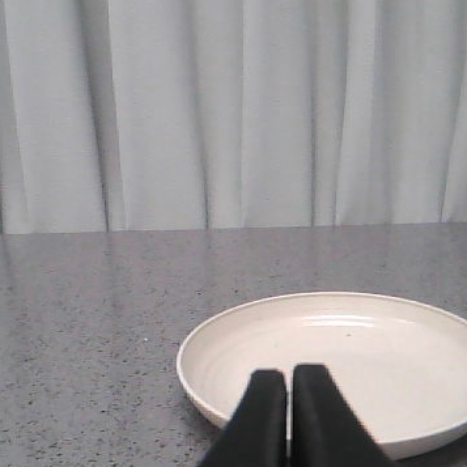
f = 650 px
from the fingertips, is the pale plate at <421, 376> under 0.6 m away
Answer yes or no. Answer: yes
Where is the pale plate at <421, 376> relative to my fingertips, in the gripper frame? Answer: right: 0.090 m, down: 0.154 m, forward: 0.251 m
